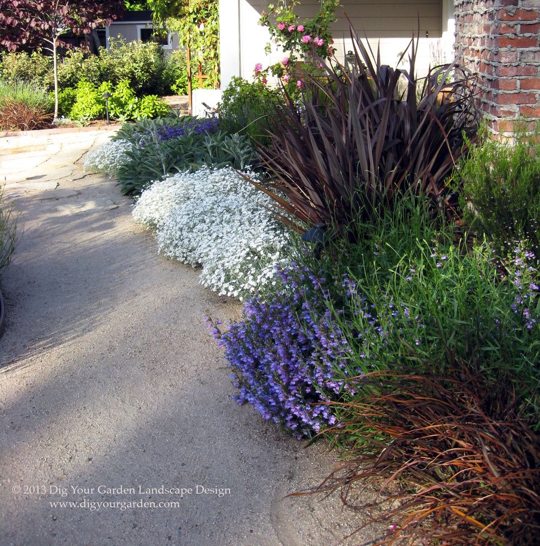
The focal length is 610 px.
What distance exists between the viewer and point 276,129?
4.92m

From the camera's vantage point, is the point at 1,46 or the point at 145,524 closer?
the point at 145,524

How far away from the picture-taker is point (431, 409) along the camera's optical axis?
228 centimetres

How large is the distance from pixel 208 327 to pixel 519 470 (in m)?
2.34

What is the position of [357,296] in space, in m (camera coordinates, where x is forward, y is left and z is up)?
(2.84, -0.41, -0.11)

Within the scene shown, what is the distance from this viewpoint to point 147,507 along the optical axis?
253 cm

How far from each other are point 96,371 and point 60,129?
8.95 m

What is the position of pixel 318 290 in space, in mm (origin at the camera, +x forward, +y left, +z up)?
(3279, -259, -93)

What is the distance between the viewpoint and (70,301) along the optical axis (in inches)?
175

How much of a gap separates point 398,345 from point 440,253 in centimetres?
76

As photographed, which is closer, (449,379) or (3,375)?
(449,379)

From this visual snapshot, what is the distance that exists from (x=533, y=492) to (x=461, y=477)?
374mm

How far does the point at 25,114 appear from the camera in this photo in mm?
11523

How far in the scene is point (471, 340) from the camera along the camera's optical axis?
240 centimetres

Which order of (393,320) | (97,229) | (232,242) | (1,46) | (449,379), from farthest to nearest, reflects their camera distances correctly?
(1,46) → (97,229) → (232,242) → (393,320) → (449,379)

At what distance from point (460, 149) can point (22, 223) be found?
428 centimetres

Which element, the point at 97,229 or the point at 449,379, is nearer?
the point at 449,379

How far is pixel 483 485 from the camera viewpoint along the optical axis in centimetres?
205

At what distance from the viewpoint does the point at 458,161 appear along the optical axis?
391cm

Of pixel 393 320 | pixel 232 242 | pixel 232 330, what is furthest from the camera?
pixel 232 242

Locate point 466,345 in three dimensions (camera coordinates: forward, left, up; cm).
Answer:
(232, -75, -28)

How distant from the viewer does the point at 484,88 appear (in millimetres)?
4555

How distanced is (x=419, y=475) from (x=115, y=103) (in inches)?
435
